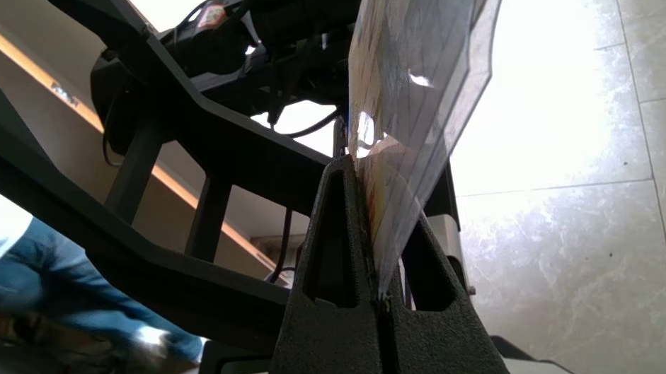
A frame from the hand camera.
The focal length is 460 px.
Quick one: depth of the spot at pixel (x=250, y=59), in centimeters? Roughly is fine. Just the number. 50
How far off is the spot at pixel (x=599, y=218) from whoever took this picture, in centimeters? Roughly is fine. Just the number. 129
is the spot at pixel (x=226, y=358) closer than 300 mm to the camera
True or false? false
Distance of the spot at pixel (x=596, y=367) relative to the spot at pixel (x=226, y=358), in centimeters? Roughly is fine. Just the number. 99
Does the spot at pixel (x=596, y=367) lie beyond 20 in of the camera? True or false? true
